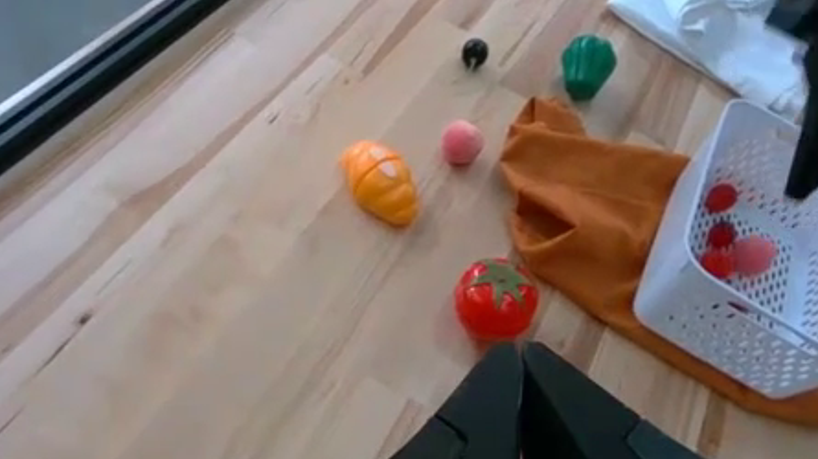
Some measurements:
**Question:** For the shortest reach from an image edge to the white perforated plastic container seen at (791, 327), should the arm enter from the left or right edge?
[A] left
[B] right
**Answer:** B

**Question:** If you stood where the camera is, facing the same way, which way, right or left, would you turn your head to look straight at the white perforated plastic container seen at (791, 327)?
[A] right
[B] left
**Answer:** A

